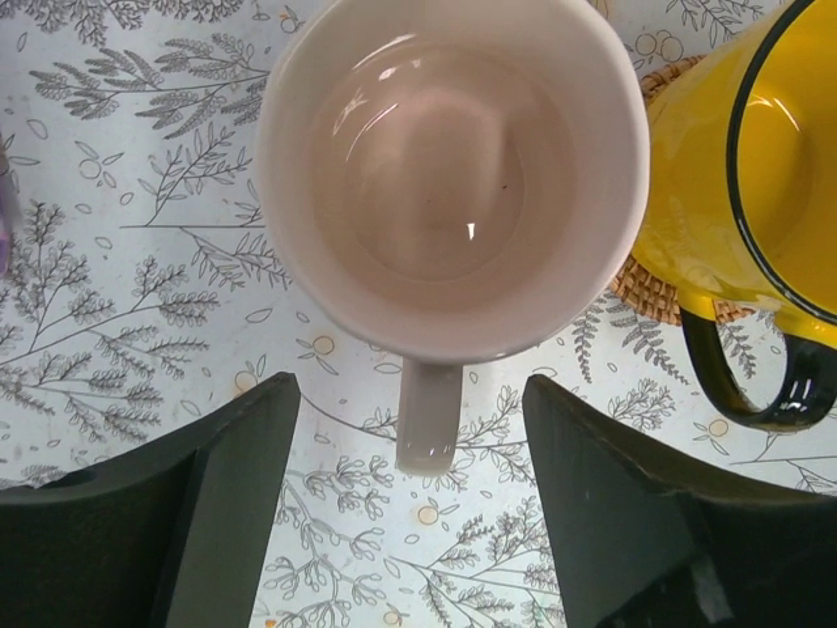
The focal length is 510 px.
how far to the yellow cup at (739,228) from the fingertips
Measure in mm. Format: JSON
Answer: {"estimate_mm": 93}
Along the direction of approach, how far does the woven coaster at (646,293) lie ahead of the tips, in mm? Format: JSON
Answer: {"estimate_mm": 60}
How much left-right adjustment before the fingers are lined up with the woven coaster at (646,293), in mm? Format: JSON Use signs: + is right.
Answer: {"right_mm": 96}
